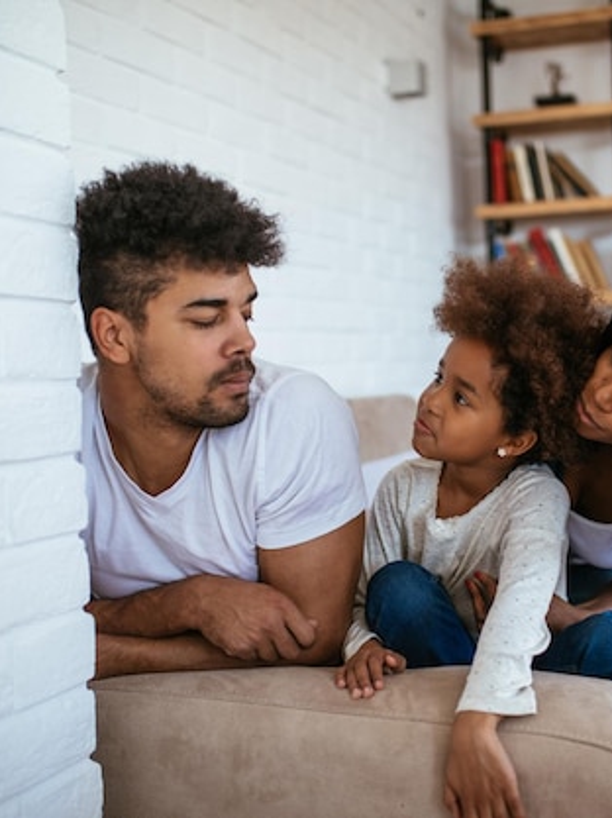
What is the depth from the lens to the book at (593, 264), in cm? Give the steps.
Edge pixels: (582, 238), (606, 290)
Real size across the view ≈ 20.2 cm
Size in pixels = sqrt((606 - 582)^2 + (290 - 238)^2) = 57 px
Focal length ≈ 1110 px
Distance = focal length * real size / size in pixels = 1110 * 20.2 / 57 = 393.4 cm
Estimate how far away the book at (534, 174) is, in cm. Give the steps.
Edge pixels: (529, 142), (540, 200)
Real size across the view ≈ 20.8 cm
Size in pixels = sqrt((540 - 529)^2 + (200 - 142)^2) = 59 px
Distance = focal length * real size / size in pixels = 1110 * 20.8 / 59 = 391.3 cm
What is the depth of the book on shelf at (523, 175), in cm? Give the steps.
Edge pixels: (517, 142), (530, 202)
Real size across the view ≈ 21.5 cm
Size in pixels = sqrt((530 - 517)^2 + (202 - 142)^2) = 61 px
Distance = focal length * real size / size in pixels = 1110 * 21.5 / 61 = 391.2 cm
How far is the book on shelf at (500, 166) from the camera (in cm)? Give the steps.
Edge pixels: (495, 136), (501, 203)
Real size across the view ≈ 23.6 cm
Size in pixels = sqrt((501 - 495)^2 + (203 - 136)^2) = 67 px
Distance = focal length * real size / size in pixels = 1110 * 23.6 / 67 = 391.0 cm
